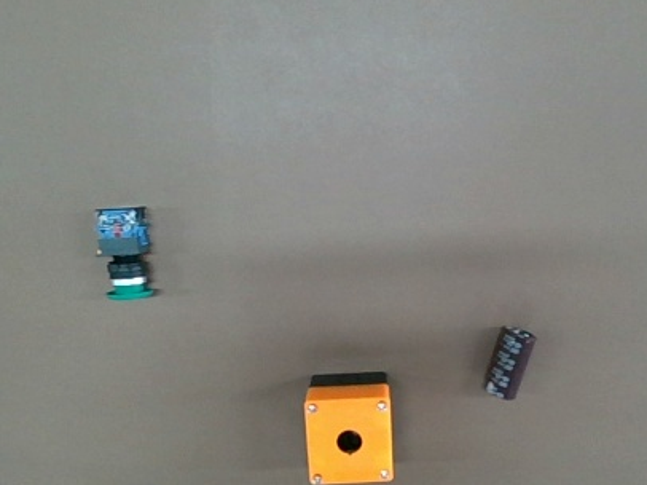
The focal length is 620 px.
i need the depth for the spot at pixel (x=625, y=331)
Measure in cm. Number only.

54.7

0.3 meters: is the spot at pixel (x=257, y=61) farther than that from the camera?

Yes

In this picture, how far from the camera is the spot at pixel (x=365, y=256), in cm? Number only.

55.4

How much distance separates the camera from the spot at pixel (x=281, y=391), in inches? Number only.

22.8

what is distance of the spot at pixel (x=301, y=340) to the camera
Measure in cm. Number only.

56.9

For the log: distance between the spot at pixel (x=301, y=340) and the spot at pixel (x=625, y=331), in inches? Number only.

11.9

